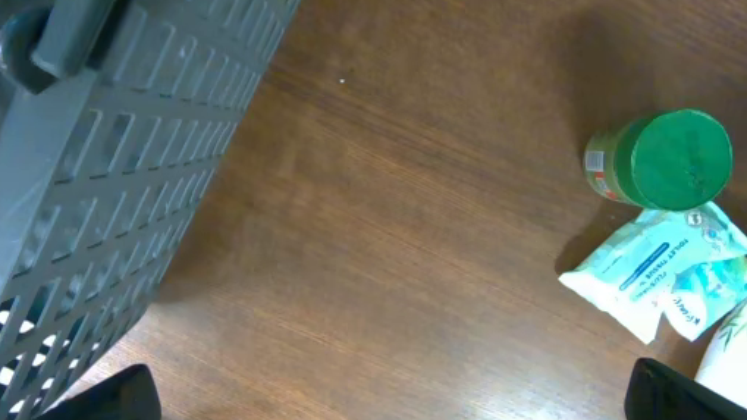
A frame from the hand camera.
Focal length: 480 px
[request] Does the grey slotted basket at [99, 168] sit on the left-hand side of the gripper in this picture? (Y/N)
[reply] Y
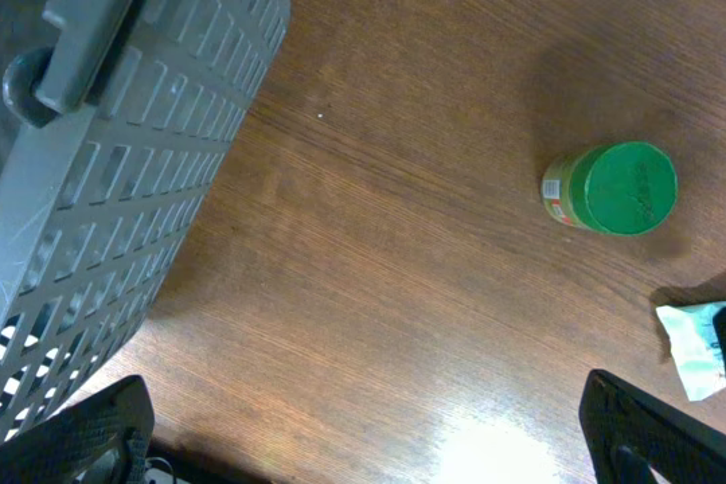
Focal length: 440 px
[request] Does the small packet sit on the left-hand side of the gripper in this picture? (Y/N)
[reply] N
